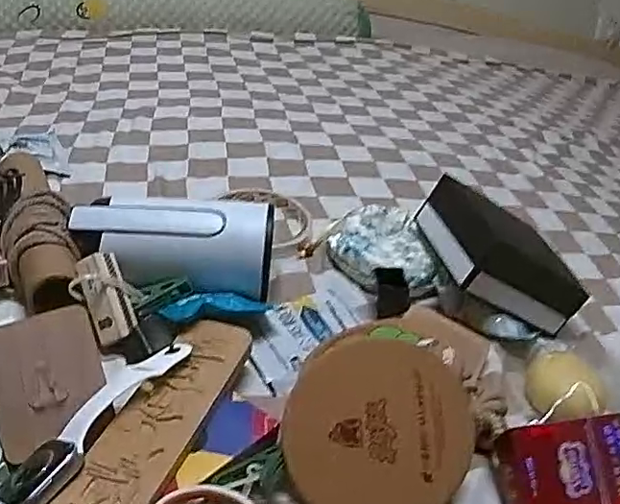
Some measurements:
Point to a round cork disc, then give the depth in mm.
=> (375, 430), 275 mm
